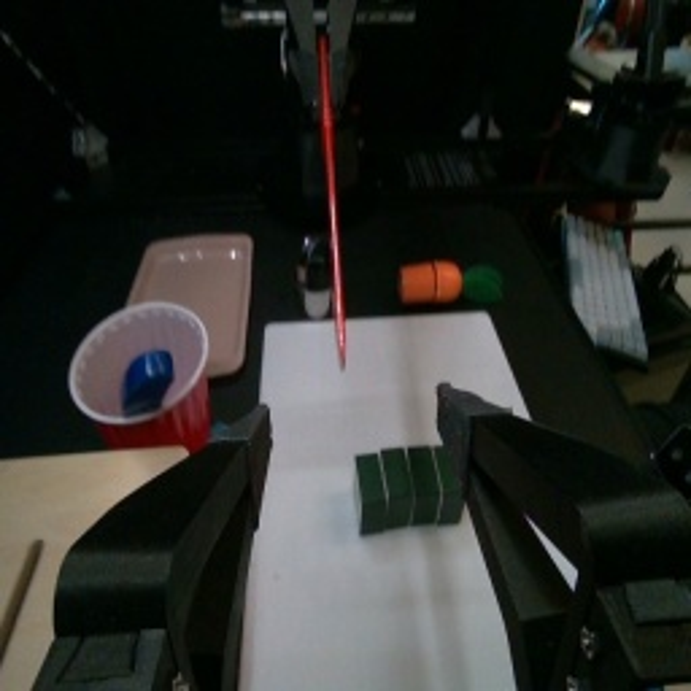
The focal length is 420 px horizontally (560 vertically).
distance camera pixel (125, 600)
2.3 inches.
